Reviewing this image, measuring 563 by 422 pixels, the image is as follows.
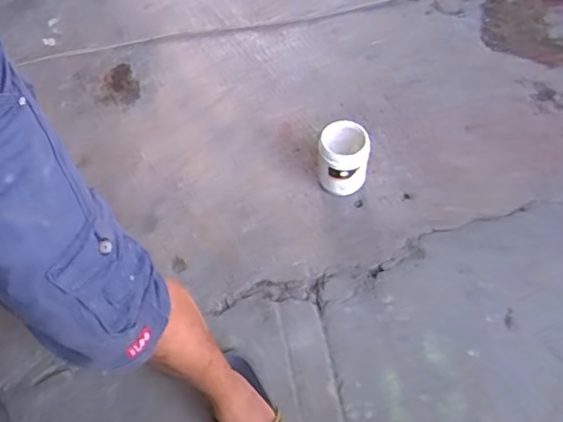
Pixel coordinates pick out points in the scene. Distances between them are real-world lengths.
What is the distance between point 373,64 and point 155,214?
2.188 ft

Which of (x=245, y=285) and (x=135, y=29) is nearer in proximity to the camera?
(x=245, y=285)

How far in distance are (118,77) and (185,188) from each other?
0.400 m

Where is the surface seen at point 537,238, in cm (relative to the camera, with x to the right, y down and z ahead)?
(54.0, 5.6, 121.2)

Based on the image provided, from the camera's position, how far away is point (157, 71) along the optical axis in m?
1.471

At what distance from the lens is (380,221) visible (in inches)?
46.50

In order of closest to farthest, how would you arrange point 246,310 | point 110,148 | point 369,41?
point 246,310 < point 110,148 < point 369,41

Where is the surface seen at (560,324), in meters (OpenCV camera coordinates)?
(0.546, 0.221, 1.138)

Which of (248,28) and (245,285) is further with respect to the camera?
(248,28)

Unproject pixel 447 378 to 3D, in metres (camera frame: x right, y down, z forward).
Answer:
(0.305, 0.307, 1.074)

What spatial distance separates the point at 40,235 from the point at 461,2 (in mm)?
1424

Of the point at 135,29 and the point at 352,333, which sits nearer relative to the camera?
the point at 352,333

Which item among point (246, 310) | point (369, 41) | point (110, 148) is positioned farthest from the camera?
point (369, 41)

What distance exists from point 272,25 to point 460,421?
1.090 m

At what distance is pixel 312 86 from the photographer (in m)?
1.421

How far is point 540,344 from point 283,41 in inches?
37.62

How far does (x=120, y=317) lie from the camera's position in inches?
23.90

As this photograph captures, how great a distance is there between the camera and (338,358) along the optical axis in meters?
1.075

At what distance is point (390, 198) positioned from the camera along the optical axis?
4.047 feet

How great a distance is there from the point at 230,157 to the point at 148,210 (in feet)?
0.708

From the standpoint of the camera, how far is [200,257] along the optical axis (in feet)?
3.832

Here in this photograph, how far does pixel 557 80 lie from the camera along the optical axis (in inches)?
55.89

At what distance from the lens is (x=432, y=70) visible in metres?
1.453
